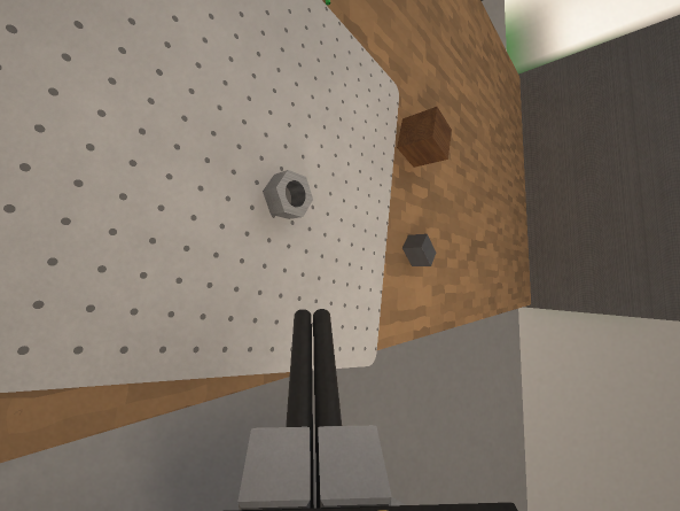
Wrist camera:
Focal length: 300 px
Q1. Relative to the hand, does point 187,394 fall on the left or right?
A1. From what I can see, left.

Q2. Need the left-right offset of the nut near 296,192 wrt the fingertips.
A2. 1.4 cm to the left, roughly.

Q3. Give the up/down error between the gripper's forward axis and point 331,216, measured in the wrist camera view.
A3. Around 0.3 cm up, I think.

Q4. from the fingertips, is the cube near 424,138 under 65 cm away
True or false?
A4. True

